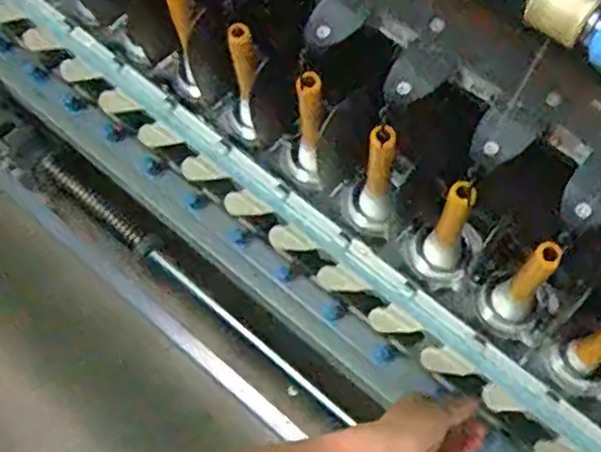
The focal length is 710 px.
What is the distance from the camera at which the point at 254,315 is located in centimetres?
144.1

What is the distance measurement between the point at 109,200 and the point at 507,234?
3.268 feet

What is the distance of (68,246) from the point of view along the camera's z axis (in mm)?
1549

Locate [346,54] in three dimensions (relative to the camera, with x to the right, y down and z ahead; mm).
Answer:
(33, -123, 509)

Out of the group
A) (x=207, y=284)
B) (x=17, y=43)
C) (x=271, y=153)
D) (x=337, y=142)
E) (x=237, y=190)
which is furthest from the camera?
(x=207, y=284)

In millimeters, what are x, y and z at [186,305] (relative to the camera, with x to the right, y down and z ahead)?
(-241, 169, 1508)

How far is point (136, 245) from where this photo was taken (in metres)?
1.413

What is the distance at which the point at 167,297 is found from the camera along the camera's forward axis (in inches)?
59.53

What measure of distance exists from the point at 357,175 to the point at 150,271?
0.916 m

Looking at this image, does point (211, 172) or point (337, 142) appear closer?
point (337, 142)

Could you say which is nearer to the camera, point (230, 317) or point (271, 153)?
point (271, 153)

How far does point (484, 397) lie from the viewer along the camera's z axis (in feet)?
2.230

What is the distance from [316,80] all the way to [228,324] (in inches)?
39.99

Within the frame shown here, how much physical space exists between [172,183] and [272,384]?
73.8 cm

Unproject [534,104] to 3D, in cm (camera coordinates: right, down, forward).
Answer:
(15.5, -8.0, 46.6)

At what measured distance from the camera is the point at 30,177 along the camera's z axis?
56.20 inches

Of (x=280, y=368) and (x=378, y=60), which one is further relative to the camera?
(x=280, y=368)

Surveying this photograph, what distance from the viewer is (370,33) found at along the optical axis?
19.70 inches

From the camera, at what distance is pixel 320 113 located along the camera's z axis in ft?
1.816

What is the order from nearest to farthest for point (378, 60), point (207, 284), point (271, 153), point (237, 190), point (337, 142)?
point (378, 60) → point (337, 142) → point (271, 153) → point (237, 190) → point (207, 284)

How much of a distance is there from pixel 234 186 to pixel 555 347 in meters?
0.389

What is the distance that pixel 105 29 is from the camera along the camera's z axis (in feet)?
2.295
